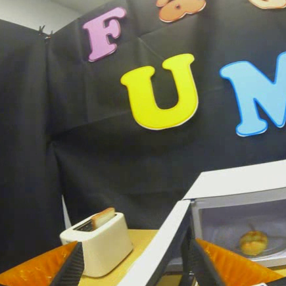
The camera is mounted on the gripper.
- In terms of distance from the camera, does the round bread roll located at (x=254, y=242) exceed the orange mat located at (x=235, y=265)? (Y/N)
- Y
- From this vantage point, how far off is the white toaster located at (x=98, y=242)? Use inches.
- 18.0 in
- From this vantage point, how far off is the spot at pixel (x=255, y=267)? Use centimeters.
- 8.9 cm
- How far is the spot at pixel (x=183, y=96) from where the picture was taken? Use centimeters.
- 74.6 cm
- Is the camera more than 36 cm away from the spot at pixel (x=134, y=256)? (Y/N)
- Y
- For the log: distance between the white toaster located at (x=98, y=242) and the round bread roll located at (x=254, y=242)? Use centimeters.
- 36.2 cm
